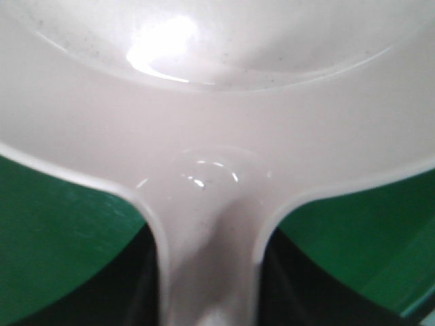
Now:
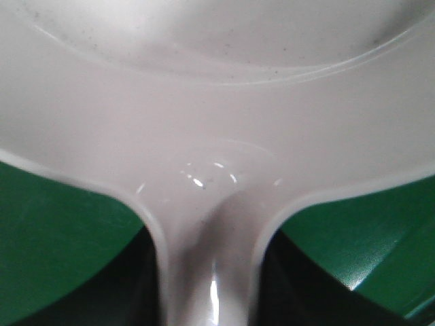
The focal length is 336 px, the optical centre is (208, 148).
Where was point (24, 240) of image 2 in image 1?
[53, 203]
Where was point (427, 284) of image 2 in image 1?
[414, 280]
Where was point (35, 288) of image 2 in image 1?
[53, 254]
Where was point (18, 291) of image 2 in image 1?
[36, 257]
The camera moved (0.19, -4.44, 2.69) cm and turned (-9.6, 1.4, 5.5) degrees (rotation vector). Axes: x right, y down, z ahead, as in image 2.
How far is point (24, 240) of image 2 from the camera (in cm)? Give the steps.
In image 1: (53, 203)
Lens distortion: small
Corrected for the turn = (53, 203) rotated by (9.6, -1.4, -5.5) degrees = (49, 161)
Parallax in y = 161 − 240 = -79 px
Pixels from centre = 161 − 148 = 13 px
Depth = (focal length × move down − pixels from centre × move ahead) ÷ parallax = (336 × (-4.44) − 13 × 2.69) ÷ (-79) = (-1491.84 − 34.97) ÷ (-79) = -1526.81 ÷ (-79) = 19.3 cm
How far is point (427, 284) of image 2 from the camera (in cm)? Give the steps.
In image 1: (414, 280)
Lens distortion: small
Corrected for the turn = (414, 280) rotated by (9.6, -1.4, -5.5) degrees = (402, 199)
Parallax in y = 199 − 284 = -85 px
Pixels from centre = 199 − 148 = 51 px
Depth = (focal length × move down − pixels from centre × move ahead) ÷ parallax = (336 × (-4.44) − 51 × 2.69) ÷ (-85) = (-1491.84 − 137.19) ÷ (-85) = -1629.03 ÷ (-85) = 19.2 cm
